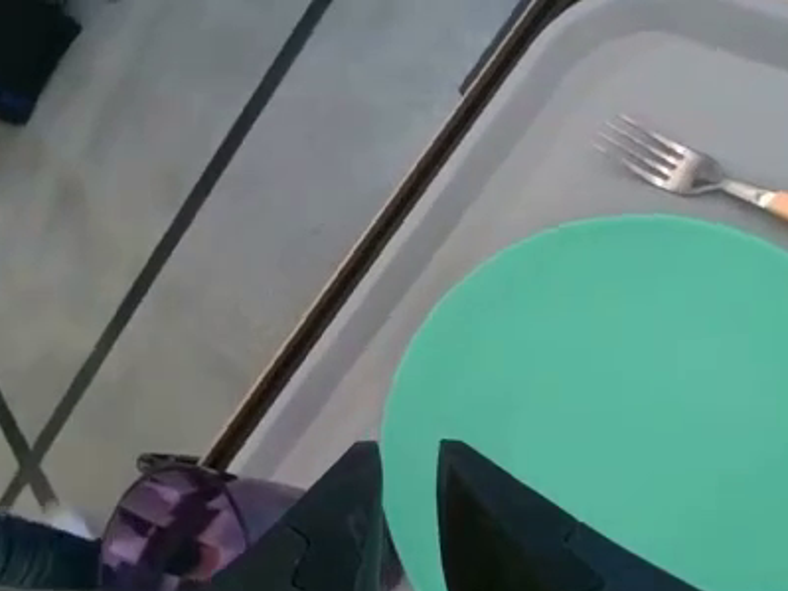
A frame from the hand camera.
what in-plane offset gets the end effector aligned with the fork @ <678, 168> in the wrist cam view
Answer in a sentence.

Lining up the fingers on the fork @ <678, 168> means moving them 0.170 meters right and 0.036 meters up.

The fork @ <678, 168> — how far ahead of the fingertips along the approach axis? Answer in a sentence.

Projected onto the approach axis, the distance from the fingertips to the fork @ <678, 168> comes to 0.262 meters.

